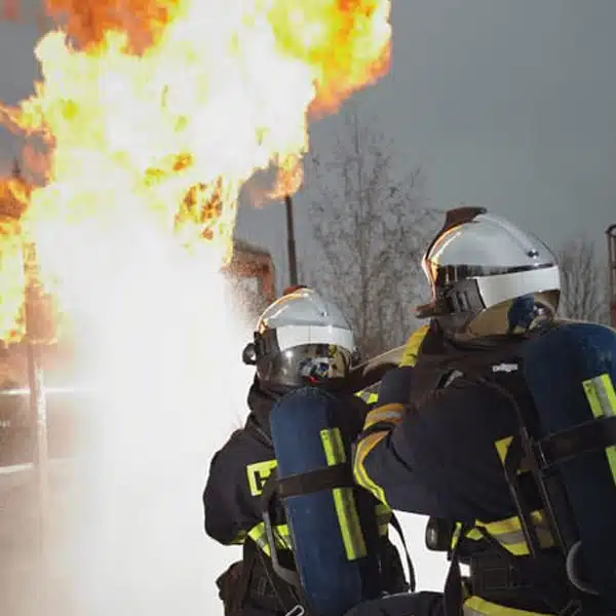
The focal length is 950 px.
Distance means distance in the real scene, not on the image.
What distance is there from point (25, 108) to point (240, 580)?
288 inches

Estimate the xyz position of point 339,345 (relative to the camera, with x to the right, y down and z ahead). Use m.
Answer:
(0.13, 0.15, 3.88)

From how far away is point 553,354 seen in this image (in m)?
2.33

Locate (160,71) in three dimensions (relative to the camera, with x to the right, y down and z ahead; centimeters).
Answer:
(-145, -232, 935)

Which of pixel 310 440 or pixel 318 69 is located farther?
pixel 318 69

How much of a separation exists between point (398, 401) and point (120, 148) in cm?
711

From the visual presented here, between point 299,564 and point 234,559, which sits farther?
point 234,559

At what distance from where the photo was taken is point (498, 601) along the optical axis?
253cm

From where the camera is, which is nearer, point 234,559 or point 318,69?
point 234,559

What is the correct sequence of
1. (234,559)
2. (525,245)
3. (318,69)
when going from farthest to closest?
(318,69) → (234,559) → (525,245)

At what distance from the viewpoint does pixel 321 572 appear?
3203mm

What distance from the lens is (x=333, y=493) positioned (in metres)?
3.21

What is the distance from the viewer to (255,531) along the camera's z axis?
366cm

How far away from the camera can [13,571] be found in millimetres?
8602

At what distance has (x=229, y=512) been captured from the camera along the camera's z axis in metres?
3.67

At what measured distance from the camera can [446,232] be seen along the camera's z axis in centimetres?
304

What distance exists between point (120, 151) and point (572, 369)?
7.59 meters

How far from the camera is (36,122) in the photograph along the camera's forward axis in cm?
978

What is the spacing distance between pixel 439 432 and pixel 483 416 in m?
0.12

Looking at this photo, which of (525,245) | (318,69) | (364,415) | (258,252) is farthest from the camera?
(258,252)

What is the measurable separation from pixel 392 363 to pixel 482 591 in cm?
145

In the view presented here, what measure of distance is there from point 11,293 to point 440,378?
6753 mm

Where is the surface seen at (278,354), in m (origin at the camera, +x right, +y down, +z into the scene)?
(-0.12, 0.19, 3.85)
